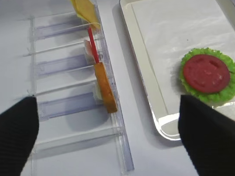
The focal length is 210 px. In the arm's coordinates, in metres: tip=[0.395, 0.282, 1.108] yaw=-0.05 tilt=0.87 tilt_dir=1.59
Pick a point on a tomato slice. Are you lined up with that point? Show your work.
Tomato slice: at (205, 73)
Going straight down, the gripper lands at: (119, 156)
Error right in the image ≈ 0.170 m
Error up in the image ≈ 0.144 m
Image right, in the arm's axes = (cos(yaw), sin(yaw)) = (cos(-0.05), sin(-0.05)) = (0.999, -0.050)
Image up, in the arm's axes = (-sin(yaw), cos(yaw)) = (0.050, 0.999)
Move = error right × image right + error up × image up = 0.170 × (0.999, -0.050) + 0.144 × (0.050, 0.999) = (0.177, 0.135) m
Target = tip + move = (0.395, 0.282) + (0.177, 0.135) = (0.572, 0.417) m
Distance to move = √(0.177² + 0.135²) = 0.223 m
Lined up (within 0.02 m)? 0.223 ≥ 0.02, so no
